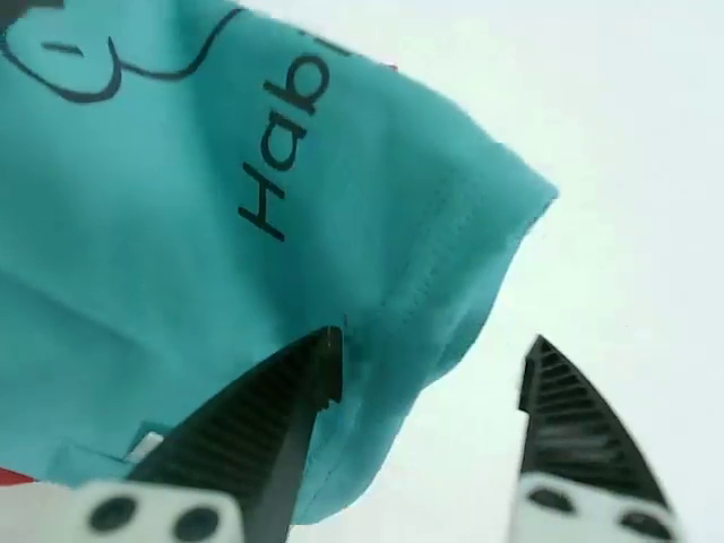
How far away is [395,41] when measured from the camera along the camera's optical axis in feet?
0.712

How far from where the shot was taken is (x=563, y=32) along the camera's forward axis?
235 mm

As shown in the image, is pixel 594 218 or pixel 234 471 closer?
pixel 234 471

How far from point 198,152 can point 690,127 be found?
0.781ft

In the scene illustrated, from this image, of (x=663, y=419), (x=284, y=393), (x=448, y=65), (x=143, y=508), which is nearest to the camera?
(x=143, y=508)

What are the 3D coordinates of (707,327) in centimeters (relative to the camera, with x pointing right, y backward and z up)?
(17.8, -27.3, -3.0)

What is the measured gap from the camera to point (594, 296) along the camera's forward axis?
0.254 metres

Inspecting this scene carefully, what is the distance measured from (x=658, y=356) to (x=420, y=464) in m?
0.138

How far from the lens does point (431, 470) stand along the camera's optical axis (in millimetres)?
240

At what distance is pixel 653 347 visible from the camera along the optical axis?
0.266m

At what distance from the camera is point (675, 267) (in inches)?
10.42

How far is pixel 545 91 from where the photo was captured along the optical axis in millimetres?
236

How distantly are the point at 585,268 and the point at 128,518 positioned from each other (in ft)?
0.758

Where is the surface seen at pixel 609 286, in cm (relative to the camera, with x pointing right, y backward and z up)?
(11.8, -25.6, -0.7)

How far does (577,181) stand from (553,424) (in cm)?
18.0

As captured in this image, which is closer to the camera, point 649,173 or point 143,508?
point 143,508

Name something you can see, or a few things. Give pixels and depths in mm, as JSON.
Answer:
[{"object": "teal shirt", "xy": [226, 169], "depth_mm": 159}]

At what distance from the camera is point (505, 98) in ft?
0.760
